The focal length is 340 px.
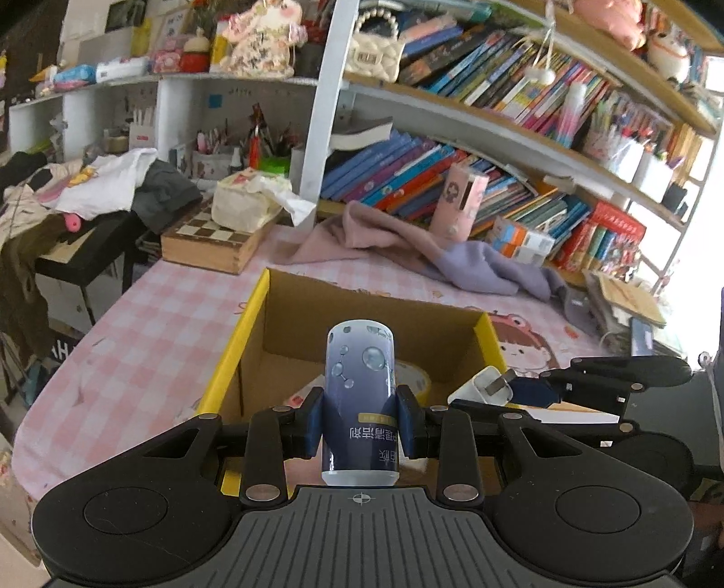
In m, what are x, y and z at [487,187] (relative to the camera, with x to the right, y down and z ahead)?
(0.267, -0.269, 0.660)

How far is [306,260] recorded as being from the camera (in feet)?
1.810

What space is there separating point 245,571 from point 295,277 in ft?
0.981

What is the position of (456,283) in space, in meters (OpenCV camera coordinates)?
(0.169, -0.053, 0.599)

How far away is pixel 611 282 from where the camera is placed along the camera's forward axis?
615 mm

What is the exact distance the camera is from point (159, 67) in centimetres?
51.4

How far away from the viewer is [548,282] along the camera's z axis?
65.3cm

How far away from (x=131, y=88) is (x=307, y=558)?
1234 mm

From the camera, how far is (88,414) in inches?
9.88

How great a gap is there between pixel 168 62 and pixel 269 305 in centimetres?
67.5

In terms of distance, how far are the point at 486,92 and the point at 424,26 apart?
18.7 centimetres

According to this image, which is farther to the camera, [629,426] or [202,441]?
[629,426]

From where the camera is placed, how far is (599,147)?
1.702 ft

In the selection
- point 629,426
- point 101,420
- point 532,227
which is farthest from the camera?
point 532,227

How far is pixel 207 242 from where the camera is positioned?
46.7 centimetres

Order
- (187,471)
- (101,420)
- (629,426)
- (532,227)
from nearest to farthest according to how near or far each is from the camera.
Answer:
(187,471) → (629,426) → (101,420) → (532,227)

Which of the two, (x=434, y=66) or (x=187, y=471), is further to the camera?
(x=434, y=66)

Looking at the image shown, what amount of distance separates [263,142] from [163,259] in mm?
408

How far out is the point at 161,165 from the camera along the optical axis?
22.15 inches

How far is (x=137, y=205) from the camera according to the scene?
51.8cm

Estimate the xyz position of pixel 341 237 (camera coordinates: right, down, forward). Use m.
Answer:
(-0.039, -0.131, 0.577)

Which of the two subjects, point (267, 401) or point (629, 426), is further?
point (267, 401)

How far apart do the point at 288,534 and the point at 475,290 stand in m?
0.607
